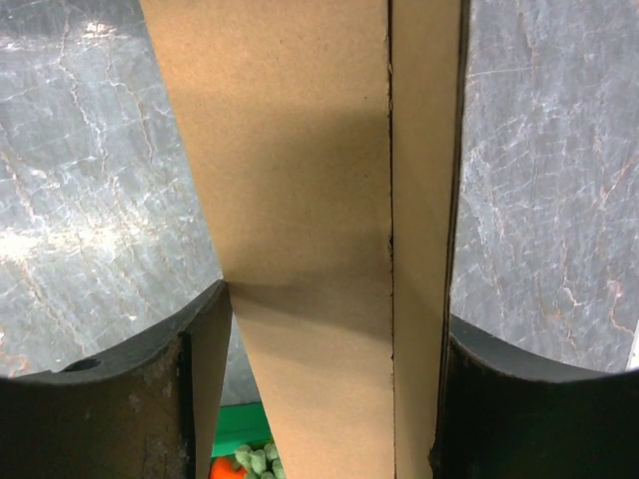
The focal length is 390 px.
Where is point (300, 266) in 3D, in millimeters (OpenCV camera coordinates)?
(-6, 8, 123)

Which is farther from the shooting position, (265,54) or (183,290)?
(183,290)

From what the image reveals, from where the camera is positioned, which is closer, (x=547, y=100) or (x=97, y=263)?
(x=97, y=263)

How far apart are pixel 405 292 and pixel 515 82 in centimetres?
32.2

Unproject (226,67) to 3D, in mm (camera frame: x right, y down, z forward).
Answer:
(-22, -42, 95)

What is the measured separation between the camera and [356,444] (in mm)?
170

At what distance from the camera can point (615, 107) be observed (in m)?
0.383

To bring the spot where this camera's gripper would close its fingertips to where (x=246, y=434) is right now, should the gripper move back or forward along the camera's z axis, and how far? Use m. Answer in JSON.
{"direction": "forward", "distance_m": 0.164}

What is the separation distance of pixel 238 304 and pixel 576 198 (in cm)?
40.6

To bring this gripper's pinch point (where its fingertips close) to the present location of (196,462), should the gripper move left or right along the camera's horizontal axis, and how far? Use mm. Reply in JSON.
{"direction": "left", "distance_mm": 29}

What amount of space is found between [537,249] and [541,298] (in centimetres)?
6.3

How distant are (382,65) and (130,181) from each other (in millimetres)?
251

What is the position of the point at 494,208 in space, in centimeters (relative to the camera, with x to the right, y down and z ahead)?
(17.3, -3.1, 38.1)

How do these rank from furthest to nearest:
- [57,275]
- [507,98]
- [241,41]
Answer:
1. [507,98]
2. [57,275]
3. [241,41]

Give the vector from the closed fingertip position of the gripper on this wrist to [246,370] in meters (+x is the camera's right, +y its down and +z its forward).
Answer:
(-0.064, 0.103, 0.212)

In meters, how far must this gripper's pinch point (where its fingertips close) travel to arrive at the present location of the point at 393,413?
0.059

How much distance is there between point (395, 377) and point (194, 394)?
0.071 metres

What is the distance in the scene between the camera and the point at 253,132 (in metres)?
0.102

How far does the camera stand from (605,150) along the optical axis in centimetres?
39.6

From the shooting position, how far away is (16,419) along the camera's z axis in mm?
45

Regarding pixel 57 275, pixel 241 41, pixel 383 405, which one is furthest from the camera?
pixel 57 275

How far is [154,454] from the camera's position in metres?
0.075

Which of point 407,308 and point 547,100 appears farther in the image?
point 547,100

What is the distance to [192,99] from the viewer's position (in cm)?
10.1

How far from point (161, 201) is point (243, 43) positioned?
0.230m

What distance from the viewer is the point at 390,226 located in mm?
108

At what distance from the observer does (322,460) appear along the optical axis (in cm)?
18.3
